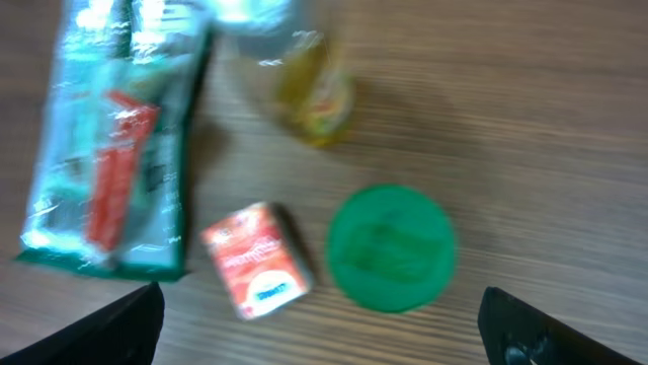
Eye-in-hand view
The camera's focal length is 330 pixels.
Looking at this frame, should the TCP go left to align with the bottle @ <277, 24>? Yes.
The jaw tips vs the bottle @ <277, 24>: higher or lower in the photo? Lower.
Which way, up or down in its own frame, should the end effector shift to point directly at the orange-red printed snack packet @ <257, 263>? down
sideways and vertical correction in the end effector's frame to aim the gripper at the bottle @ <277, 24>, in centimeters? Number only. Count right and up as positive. [-3.6, 7.7]
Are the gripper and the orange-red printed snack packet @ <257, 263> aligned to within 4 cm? No.
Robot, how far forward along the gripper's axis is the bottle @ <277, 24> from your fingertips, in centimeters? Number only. 22.3
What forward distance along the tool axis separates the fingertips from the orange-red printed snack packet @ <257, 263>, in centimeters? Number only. 11.7
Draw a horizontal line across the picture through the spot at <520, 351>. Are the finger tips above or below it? Above.
